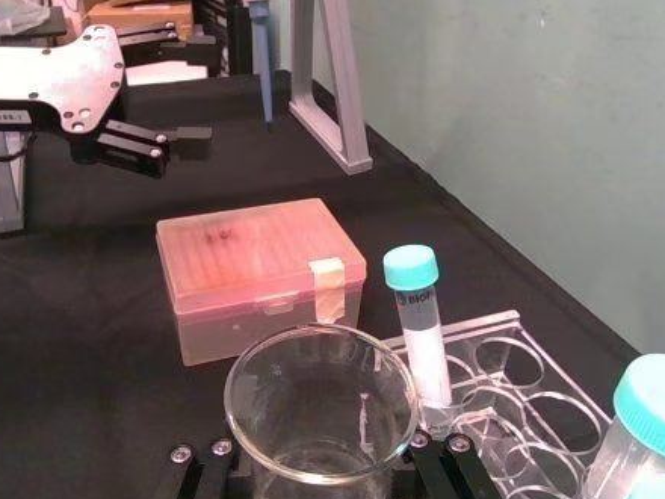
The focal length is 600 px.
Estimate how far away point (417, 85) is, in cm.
104.5
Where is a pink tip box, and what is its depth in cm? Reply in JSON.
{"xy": [254, 271], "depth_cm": 35.3}
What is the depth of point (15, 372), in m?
0.346
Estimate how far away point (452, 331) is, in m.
0.280
